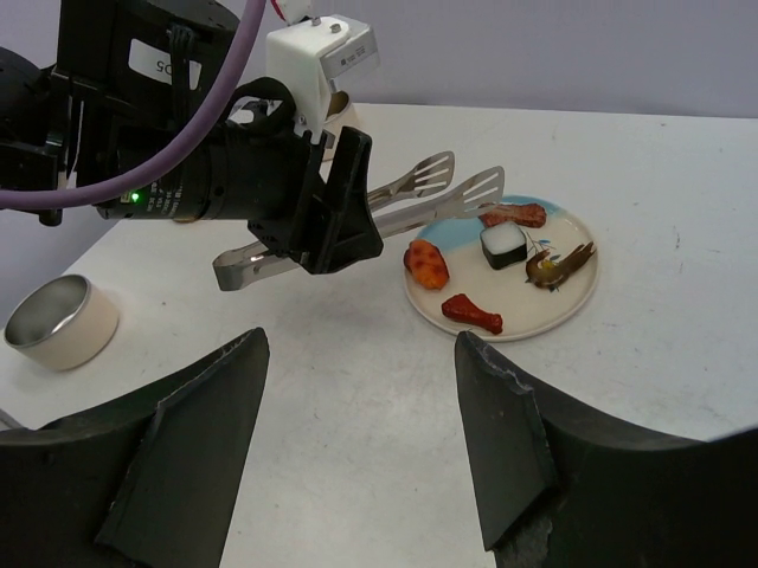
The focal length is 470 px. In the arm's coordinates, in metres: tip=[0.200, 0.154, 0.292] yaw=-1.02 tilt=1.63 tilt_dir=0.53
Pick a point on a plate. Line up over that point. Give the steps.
Plate: pixel (530, 310)
Spot straight below the gripper: (470, 555)
Gap right in the picture ≈ 0.087 m
Gap up in the picture ≈ 0.211 m
Picture right, in the arm's axes = (cos(yaw), sin(yaw)) = (cos(-1.02), sin(-1.02)) = (0.523, -0.852)
Picture up, in the arm's axes = (-sin(yaw), cos(yaw)) = (0.852, 0.523)
Move = gap right × picture right + gap up × picture up = 0.087 × (0.523, -0.852) + 0.211 × (0.852, 0.523) = (0.225, 0.036) m
Target = tip + move = (0.200, 0.154) + (0.225, 0.036) = (0.425, 0.190) m
Length of the move = √(0.225² + 0.036²) = 0.228 m
Already lined up (within 0.02 m)? 0.228 ≥ 0.02, so no
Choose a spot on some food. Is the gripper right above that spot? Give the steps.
Food: pixel (458, 308)
Spot straight below the gripper: (470, 555)
Gap right in the picture ≈ 0.019 m (measured in the arm's xy plane; from this camera angle, the point appears left of the landing spot)
Gap up in the picture ≈ 0.212 m
Picture right, in the arm's axes = (cos(yaw), sin(yaw)) = (cos(-1.02), sin(-1.02)) = (0.523, -0.852)
Picture up, in the arm's axes = (-sin(yaw), cos(yaw)) = (0.852, 0.523)
Move = gap right × picture right + gap up × picture up = 0.019 × (0.523, -0.852) + 0.212 × (0.852, 0.523) = (0.191, 0.095) m
Target = tip + move = (0.200, 0.154) + (0.191, 0.095) = (0.391, 0.249) m
Length of the move = √(0.191² + 0.095²) = 0.213 m
Lined up (within 0.02 m)? 0.213 ≥ 0.02, so no
